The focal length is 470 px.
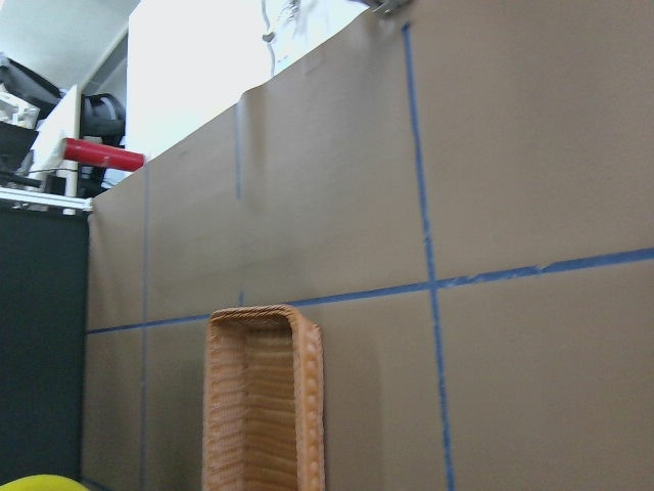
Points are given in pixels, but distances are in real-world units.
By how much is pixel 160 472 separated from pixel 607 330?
3.067 feet

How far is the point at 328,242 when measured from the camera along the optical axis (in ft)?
2.304

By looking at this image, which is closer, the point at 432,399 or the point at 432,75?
the point at 432,399

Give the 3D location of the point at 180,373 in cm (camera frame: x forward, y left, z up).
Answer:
(98.5, 30.8, -27.1)

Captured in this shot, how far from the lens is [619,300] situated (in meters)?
0.426

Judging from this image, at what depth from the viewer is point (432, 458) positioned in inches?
21.59

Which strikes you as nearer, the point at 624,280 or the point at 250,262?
the point at 624,280

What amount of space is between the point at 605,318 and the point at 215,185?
73.3 centimetres

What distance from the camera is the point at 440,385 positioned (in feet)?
1.801

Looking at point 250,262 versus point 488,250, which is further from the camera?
point 250,262

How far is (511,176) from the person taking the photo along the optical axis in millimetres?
510

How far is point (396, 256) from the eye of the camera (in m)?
0.610

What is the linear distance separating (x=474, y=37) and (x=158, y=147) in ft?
3.489

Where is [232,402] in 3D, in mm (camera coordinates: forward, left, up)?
(789, 160, -264)

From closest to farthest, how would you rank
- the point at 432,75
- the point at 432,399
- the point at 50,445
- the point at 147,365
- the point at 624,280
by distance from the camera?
the point at 624,280, the point at 432,399, the point at 432,75, the point at 147,365, the point at 50,445

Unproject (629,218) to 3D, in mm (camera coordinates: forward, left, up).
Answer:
(426, -272, 23)

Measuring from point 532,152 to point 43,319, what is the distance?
137.1 centimetres

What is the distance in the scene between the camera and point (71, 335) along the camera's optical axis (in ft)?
4.552

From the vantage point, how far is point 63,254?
1416 millimetres

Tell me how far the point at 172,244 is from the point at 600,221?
34.15 inches

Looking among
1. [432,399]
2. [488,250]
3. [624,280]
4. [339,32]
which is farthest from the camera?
[339,32]

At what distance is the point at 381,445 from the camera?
601mm

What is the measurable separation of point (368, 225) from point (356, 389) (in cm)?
22.3
